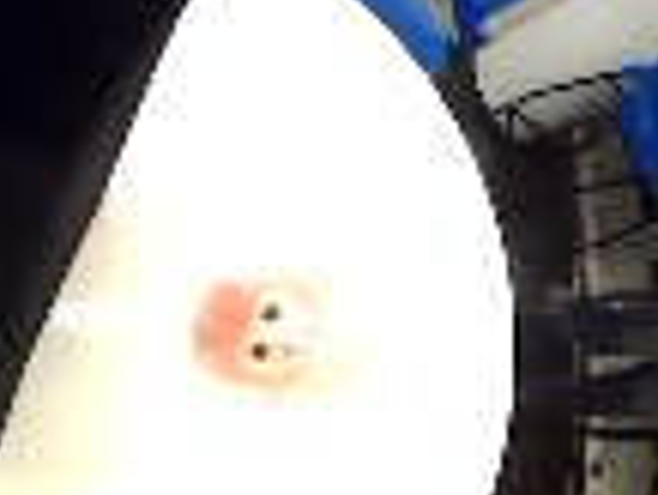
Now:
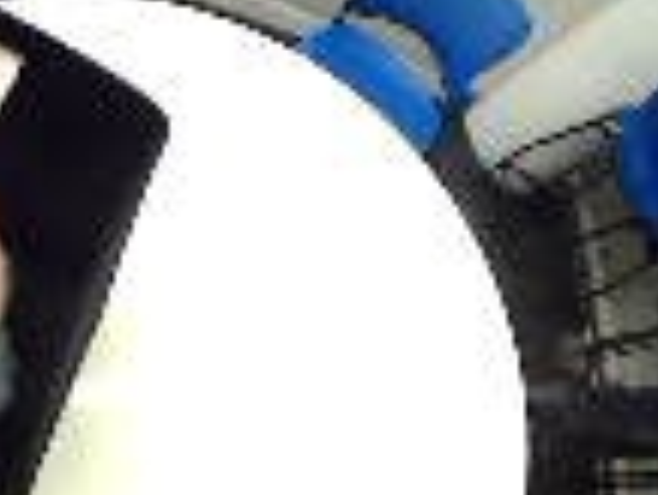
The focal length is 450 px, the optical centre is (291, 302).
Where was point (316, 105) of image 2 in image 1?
[324, 14]
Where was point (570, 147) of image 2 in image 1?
[578, 99]
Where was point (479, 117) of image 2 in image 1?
[489, 58]
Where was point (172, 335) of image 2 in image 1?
[169, 230]
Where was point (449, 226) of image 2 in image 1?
[451, 146]
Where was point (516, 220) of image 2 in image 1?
[516, 165]
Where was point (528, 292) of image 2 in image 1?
[524, 237]
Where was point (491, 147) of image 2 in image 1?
[498, 89]
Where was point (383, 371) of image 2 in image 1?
[378, 286]
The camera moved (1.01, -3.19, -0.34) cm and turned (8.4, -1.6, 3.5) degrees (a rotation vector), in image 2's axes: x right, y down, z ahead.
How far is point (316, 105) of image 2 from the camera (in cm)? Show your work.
In image 1: (324, 14)
Lens distortion: too large to triangulate
Depth by eye: about 64.0 cm
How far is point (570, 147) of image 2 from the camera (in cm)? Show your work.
In image 1: (578, 99)
Lens distortion: too large to triangulate
Depth by eye: about 182.3 cm
